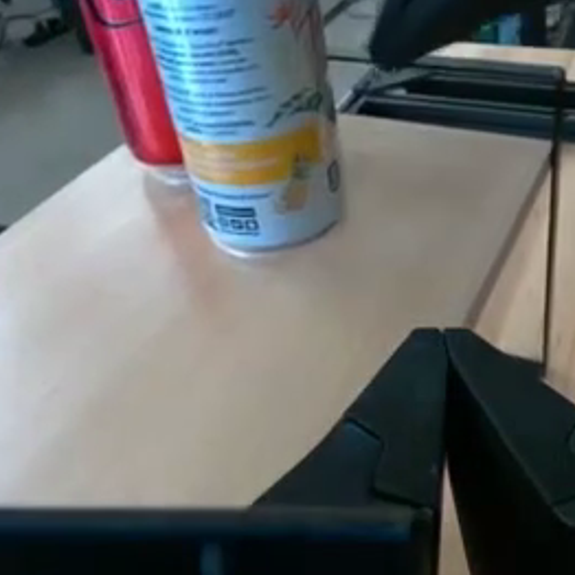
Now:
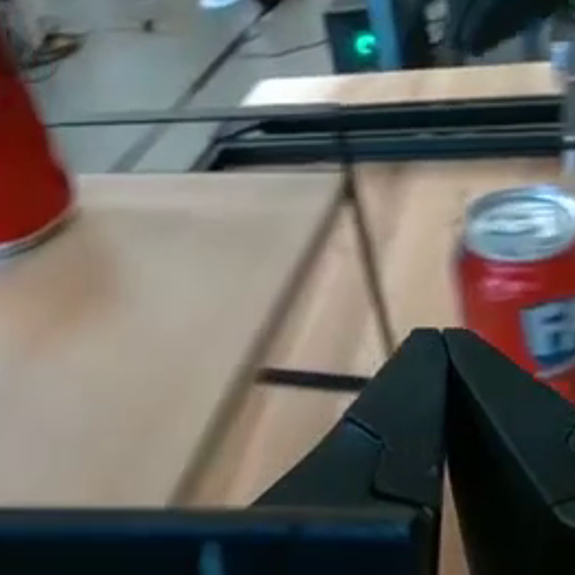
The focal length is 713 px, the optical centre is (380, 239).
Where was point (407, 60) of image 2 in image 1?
[525, 39]
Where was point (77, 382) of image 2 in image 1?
[289, 313]
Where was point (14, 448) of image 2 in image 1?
[230, 368]
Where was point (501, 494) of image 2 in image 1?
on the gripper
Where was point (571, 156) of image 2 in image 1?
out of view
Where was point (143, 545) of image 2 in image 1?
on the gripper
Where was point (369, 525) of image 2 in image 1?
on the gripper
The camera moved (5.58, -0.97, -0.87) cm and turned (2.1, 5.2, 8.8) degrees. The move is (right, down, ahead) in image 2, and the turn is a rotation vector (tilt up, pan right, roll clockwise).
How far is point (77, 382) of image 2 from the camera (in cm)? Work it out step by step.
In image 1: (289, 313)
Lens distortion: small
Corrected for the turn = (289, 313) rotated by (-2.1, -5.2, -8.8) degrees = (237, 359)
Disparity in x = 237 - 77 = 160 px
Pixels from centre = 237 - 380 = -143 px
Depth = (focal length * move right - pixels from centre * move ahead) / disparity = (713 * 5.58 - (-143) * (-0.87)) / 160 = (3978.54 - 124.41) / 160 = 3854.13 / 160 = 24.1 cm
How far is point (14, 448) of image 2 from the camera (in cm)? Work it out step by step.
In image 1: (230, 368)
Lens distortion: small
Corrected for the turn = (230, 368) rotated by (-2.1, -5.2, -8.8) degrees = (184, 426)
Disparity in x = 184 - 14 = 170 px
Pixels from centre = 184 - 380 = -196 px
Depth = (focal length * move right - pixels from centre * move ahead) / disparity = (713 * 5.58 - (-196) * (-0.87)) / 170 = (3978.54 - 170.52) / 170 = 3808.02 / 170 = 22.4 cm
